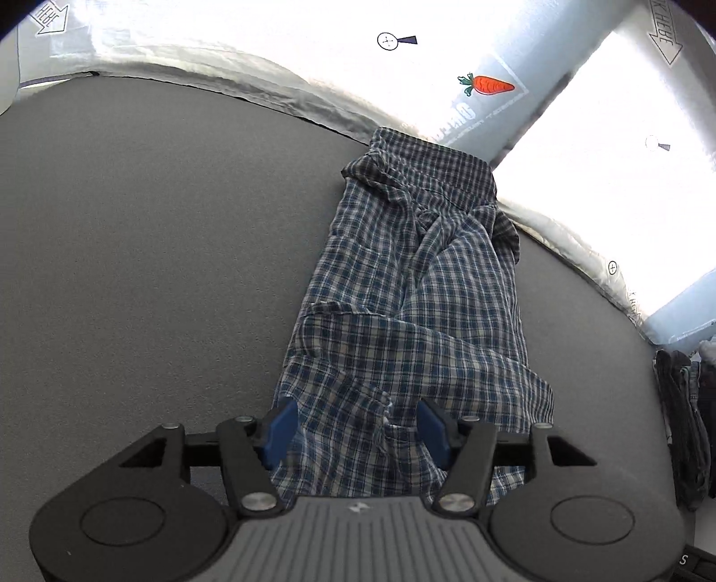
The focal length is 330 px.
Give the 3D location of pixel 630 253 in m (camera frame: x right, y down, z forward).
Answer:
(0.550, -0.143, 0.483)

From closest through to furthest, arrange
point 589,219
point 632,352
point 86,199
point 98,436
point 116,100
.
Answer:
point 98,436
point 86,199
point 116,100
point 589,219
point 632,352

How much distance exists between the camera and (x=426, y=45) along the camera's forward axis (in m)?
0.31

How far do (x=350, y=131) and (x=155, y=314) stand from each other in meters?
0.39

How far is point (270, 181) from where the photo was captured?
1.189ft

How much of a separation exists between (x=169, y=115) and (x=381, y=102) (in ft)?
1.03

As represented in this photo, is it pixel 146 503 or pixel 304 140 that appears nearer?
pixel 146 503

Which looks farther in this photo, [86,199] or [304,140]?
[304,140]

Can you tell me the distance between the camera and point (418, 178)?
1.437 feet

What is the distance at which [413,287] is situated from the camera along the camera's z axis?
0.35 metres

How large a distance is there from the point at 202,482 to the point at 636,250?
2.489 ft

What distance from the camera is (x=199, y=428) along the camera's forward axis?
0.21 m

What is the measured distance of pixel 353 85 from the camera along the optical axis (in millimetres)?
384

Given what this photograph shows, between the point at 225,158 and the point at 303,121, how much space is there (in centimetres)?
17.8

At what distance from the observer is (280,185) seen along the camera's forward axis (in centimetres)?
36.5

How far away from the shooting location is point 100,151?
0.29m

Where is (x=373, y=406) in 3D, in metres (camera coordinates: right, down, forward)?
(0.013, 0.057, 0.231)

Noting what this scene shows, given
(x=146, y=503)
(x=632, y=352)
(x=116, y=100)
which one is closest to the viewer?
(x=146, y=503)

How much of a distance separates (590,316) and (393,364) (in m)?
0.54

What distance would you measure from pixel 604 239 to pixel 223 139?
66.1cm

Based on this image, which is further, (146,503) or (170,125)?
(170,125)

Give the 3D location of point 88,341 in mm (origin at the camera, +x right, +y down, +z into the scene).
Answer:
(-212, 13, 202)

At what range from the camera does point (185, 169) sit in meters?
0.32
